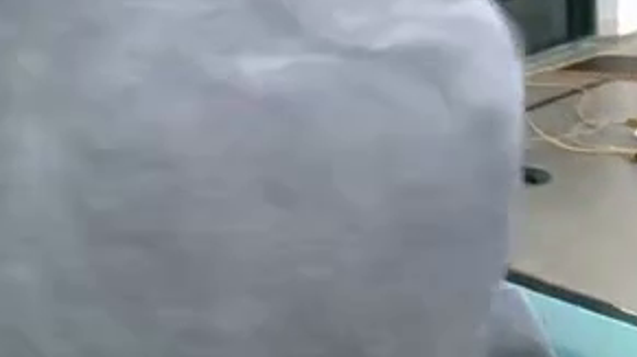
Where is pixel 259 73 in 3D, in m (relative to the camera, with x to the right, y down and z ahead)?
(-0.005, -0.008, 0.058)

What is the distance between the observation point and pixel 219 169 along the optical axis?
56 millimetres

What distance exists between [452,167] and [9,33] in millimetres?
38

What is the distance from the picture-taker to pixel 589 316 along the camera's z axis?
429 mm

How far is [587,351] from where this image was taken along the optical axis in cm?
41.9

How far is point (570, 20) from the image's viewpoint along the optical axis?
5.471 m

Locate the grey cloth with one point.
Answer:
(106,160)

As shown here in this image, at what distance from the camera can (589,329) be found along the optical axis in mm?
424

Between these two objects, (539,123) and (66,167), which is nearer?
(66,167)

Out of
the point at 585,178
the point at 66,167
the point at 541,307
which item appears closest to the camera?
the point at 66,167

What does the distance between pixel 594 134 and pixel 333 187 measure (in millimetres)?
3843

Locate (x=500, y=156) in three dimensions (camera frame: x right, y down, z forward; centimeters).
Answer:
(1.5, -0.2, 6.5)

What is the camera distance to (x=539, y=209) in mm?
2987

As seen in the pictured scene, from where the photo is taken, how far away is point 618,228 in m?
2.704

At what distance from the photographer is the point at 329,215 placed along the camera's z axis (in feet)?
0.194

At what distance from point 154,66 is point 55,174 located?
0.038 ft

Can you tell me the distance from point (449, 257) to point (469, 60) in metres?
0.017

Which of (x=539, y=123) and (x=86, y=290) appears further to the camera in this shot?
(x=539, y=123)
